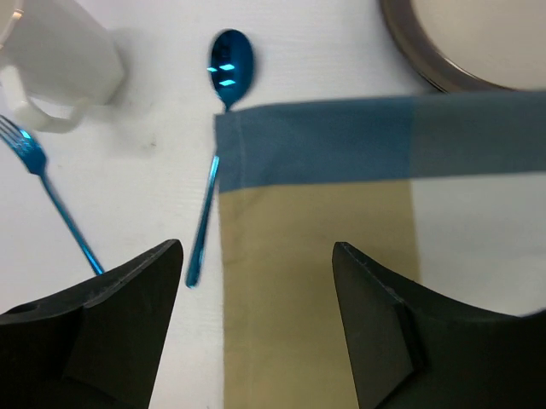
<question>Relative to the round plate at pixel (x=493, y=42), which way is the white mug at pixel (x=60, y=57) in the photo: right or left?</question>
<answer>Left.</answer>
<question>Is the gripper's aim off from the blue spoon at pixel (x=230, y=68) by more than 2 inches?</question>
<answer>No.</answer>
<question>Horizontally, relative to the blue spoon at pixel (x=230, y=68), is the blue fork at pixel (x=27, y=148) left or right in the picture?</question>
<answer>Left.</answer>
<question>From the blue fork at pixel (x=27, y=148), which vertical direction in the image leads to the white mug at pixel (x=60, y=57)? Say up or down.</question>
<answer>Up.</answer>
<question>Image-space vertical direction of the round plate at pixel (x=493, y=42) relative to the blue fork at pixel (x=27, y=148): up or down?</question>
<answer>Up.</answer>
